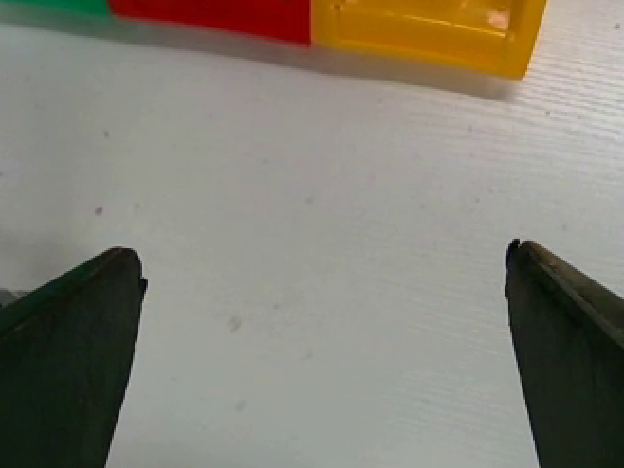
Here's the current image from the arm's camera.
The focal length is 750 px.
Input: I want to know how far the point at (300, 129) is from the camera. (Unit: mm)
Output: roughly 439 mm
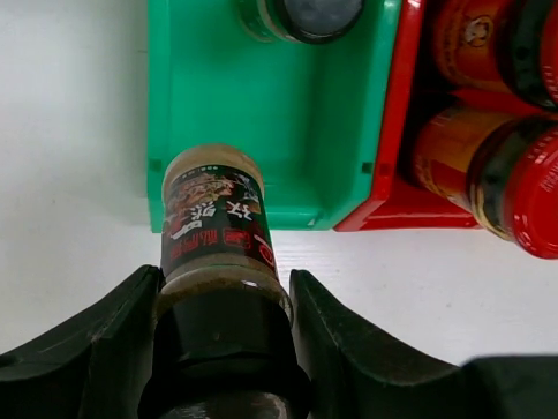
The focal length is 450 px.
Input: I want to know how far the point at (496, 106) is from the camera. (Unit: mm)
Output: roughly 274 mm
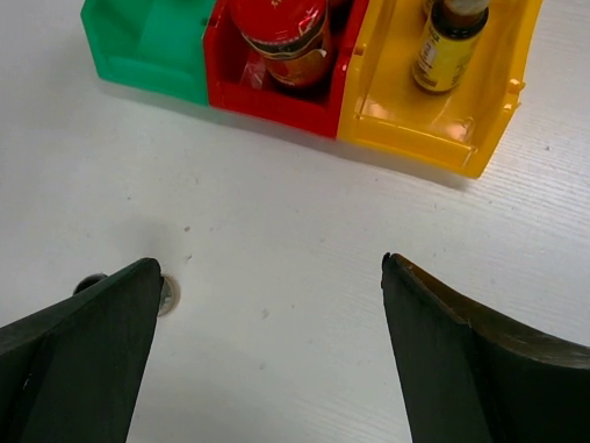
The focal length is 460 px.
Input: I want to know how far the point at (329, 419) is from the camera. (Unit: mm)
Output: roughly 393 mm
